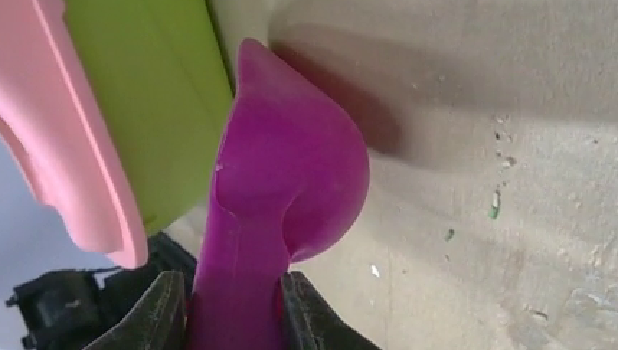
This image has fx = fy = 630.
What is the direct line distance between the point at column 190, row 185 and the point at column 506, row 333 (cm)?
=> Estimated: 16.2 cm.
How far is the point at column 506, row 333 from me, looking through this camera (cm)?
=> 21.4 cm.
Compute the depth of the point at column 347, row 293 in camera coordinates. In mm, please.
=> That's 305 mm.
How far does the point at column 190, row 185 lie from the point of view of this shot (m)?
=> Roughly 0.307 m from the viewpoint.
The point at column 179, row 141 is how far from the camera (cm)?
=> Roughly 29.7 cm from the viewpoint.
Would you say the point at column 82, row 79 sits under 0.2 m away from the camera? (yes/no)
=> no
